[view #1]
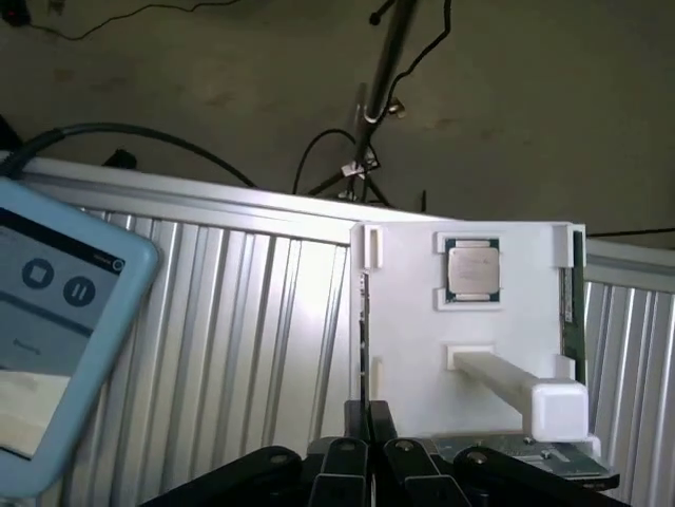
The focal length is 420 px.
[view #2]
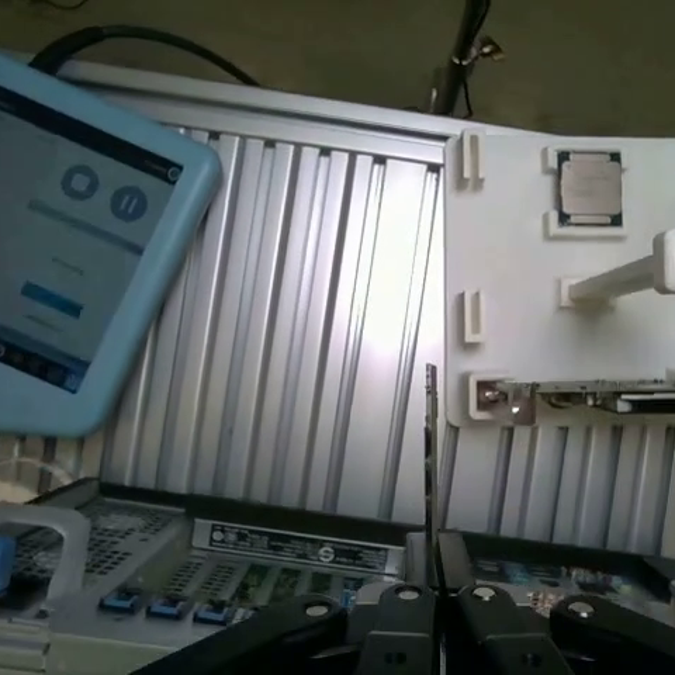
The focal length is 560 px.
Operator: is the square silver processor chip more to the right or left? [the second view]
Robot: right
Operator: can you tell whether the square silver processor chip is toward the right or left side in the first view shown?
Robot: right
